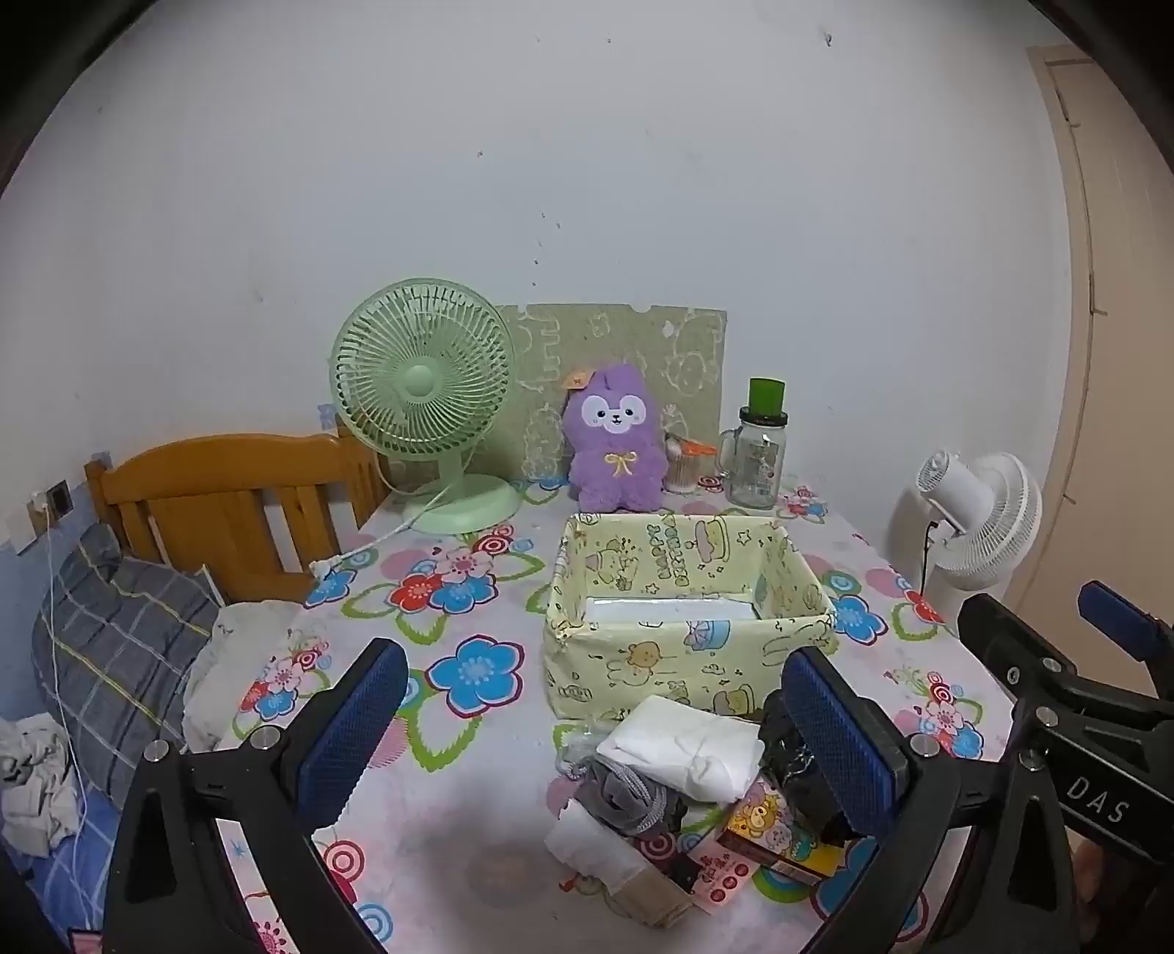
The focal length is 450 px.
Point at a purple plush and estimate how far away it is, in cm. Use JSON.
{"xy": [609, 419], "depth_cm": 60.9}
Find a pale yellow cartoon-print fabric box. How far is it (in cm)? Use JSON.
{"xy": [723, 667], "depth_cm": 27.4}
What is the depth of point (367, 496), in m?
0.68
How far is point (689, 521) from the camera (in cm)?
39.4
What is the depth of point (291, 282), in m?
0.56
